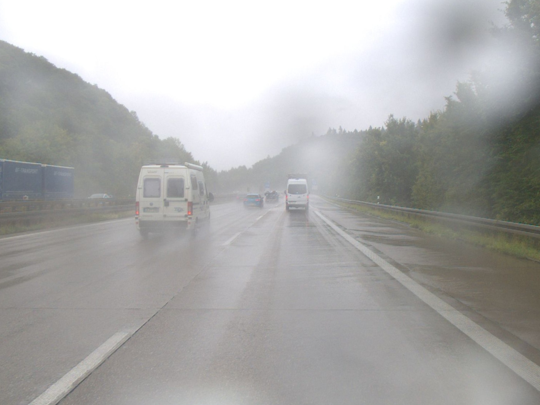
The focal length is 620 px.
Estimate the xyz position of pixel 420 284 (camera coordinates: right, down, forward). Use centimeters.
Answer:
(265, 138, 1087)

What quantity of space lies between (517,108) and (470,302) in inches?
680

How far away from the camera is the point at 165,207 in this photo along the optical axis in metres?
20.1

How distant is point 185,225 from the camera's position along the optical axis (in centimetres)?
2009

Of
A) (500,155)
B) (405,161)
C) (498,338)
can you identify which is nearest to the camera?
(498,338)

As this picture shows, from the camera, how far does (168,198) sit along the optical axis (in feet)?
66.0

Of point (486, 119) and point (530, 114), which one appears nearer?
point (530, 114)

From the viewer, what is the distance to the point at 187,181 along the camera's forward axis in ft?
66.0

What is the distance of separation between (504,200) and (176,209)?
16.1 metres

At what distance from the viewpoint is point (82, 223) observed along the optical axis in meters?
31.8

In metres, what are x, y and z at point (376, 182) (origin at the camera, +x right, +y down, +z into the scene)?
(12.64, -2.21, 72.91)

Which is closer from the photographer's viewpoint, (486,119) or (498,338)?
(498,338)

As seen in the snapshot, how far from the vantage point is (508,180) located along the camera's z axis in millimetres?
27887

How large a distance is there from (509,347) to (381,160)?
211 ft

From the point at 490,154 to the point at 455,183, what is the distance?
8.18m

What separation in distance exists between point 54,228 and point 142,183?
9420 mm

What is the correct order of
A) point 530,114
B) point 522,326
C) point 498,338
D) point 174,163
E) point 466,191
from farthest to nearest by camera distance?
point 466,191, point 530,114, point 174,163, point 522,326, point 498,338

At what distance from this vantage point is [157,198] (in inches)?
792

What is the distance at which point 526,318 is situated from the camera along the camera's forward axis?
310 inches

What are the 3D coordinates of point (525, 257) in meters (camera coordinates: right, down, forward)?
(6.27, 1.29, 14.96)

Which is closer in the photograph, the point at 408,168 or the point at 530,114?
the point at 530,114

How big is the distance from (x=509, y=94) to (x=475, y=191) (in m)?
6.79

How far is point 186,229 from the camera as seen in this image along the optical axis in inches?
788
